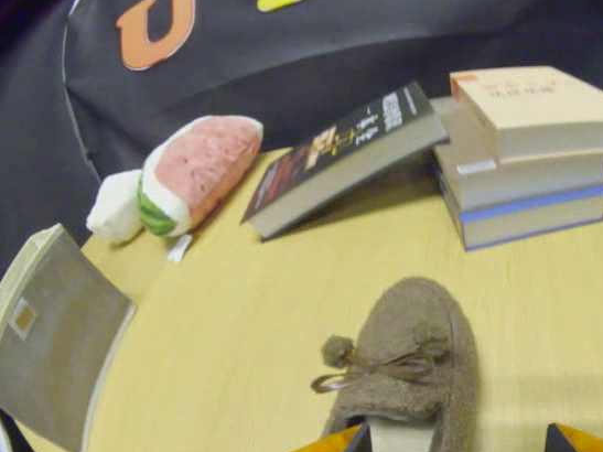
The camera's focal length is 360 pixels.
the point at [307, 114] distance from lens: 749 mm
range to the point at [562, 76]: 330 mm
depth to the point at [304, 120]: 761 mm
estimated depth of the point at [434, 146]: 346 mm
further back: the point at [245, 318] or the point at [261, 205]: The point at [261, 205]
3D distance between the point at [245, 318] and the point at [261, 205]: 163 mm
